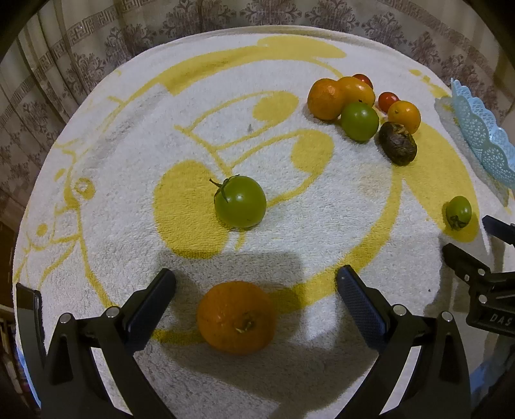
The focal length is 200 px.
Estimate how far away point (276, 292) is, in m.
0.104
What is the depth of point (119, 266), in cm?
11.0
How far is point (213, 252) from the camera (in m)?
0.115
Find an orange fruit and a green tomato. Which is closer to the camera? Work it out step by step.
Orange fruit: pixel (235, 313), depth: about 7.7 cm
Green tomato: pixel (240, 199), depth: about 10.3 cm
Depths: 7.7 < 10.3
Closer: orange fruit
